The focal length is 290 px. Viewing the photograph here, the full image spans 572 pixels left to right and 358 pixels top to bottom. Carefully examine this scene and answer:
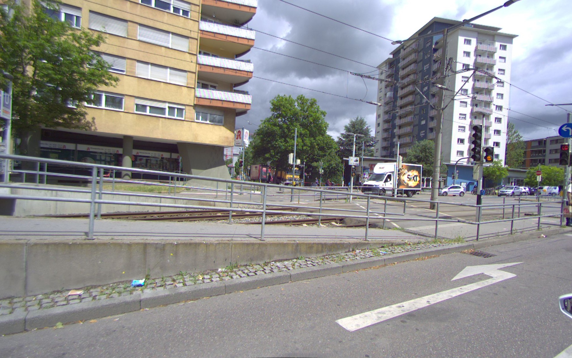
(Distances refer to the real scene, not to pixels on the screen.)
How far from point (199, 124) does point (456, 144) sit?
208 ft

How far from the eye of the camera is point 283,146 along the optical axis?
109ft

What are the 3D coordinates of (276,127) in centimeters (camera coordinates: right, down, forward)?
(-127, -578, 3280)

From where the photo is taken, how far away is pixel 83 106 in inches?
851

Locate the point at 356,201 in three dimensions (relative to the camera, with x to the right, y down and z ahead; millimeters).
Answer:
(4008, 1165, 17193)

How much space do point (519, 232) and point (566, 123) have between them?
7048 mm

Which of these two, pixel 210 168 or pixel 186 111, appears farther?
pixel 210 168

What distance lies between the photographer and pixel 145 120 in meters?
23.6

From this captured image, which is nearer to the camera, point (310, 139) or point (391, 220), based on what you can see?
point (391, 220)

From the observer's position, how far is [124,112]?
901 inches

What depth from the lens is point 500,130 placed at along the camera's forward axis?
229 ft

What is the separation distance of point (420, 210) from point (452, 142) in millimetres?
63744

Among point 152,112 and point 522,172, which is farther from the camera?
point 522,172

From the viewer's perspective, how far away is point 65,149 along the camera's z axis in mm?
24304

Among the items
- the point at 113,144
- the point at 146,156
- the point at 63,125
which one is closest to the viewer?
the point at 63,125

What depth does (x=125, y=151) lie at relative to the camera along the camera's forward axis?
23819 millimetres

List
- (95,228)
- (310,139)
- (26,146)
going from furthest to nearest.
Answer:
1. (310,139)
2. (26,146)
3. (95,228)

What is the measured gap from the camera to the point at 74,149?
2426 cm

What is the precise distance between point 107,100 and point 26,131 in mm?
5725

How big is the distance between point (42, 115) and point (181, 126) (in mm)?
9490

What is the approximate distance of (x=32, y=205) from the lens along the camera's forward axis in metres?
10.6

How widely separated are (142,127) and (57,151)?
24.4 feet

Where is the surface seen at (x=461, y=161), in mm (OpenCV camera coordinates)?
(37384, -4002, 63321)
